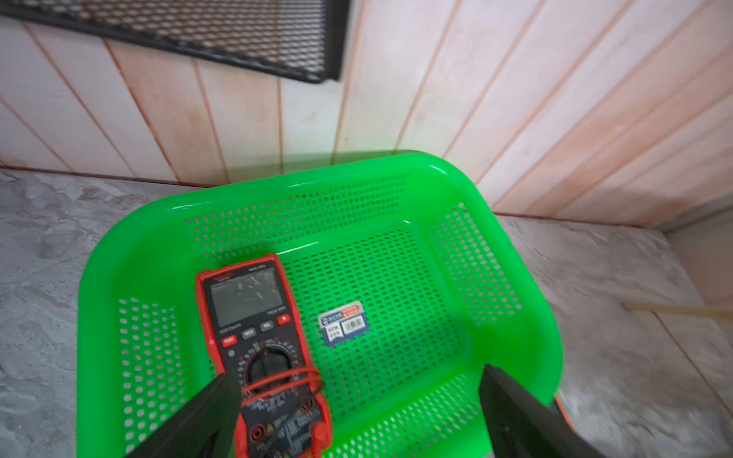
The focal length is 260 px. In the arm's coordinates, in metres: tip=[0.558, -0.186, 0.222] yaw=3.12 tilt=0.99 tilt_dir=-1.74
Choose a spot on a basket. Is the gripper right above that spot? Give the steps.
Basket: pixel (385, 233)
Going straight down, the gripper lands at: (321, 383)
Error right in the image ≈ 0.078 m
Error up in the image ≈ 0.171 m
Image right, in the arm's axes = (cos(yaw), sin(yaw)) = (cos(3.12), sin(3.12)) = (-1.000, 0.022)
Image up, in the arm's axes = (-sin(yaw), cos(yaw)) = (-0.022, -1.000)
Move = error right * image right + error up * image up = 0.078 * (-1.000, 0.022) + 0.171 * (-0.022, -1.000) = (-0.082, -0.169) m
Goal = tip + move = (0.558, -0.186) + (-0.082, -0.169) = (0.476, -0.355) m
Distance to move = sqrt((-0.082)^2 + (-0.169)^2) = 0.188 m
Lined up (within 0.02 m)? 0.188 >= 0.02, so no
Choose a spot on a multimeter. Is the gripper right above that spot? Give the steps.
Multimeter: pixel (248, 310)
Going straight down, the gripper lands at: (321, 383)
Error right in the image ≈ -0.070 m
Error up in the image ≈ 0.055 m
Image right, in the arm's axes = (cos(yaw), sin(yaw)) = (cos(3.12), sin(3.12)) = (-1.000, 0.022)
Image up, in the arm's axes = (-sin(yaw), cos(yaw)) = (-0.022, -1.000)
Move = error right * image right + error up * image up = -0.070 * (-1.000, 0.022) + 0.055 * (-0.022, -1.000) = (0.069, -0.057) m
Goal = tip + move = (0.558, -0.186) + (0.069, -0.057) = (0.627, -0.243) m
Distance to move = sqrt(0.069^2 + (-0.057)^2) = 0.089 m
Lined up (within 0.02 m)? 0.089 >= 0.02, so no
